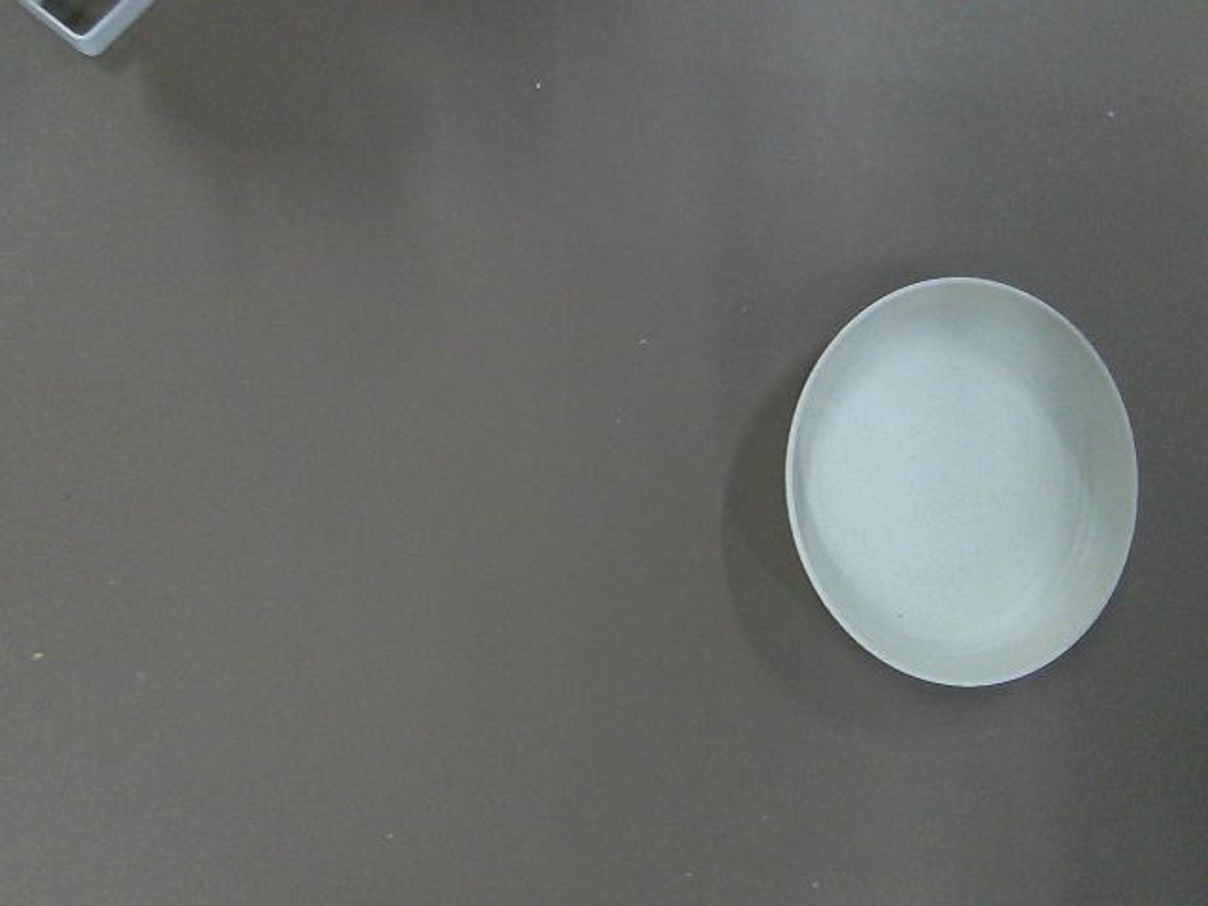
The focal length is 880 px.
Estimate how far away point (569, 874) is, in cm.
39.0
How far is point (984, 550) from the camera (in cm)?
45.6
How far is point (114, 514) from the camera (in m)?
0.352
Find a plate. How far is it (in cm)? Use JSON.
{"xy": [963, 482], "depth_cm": 45.6}
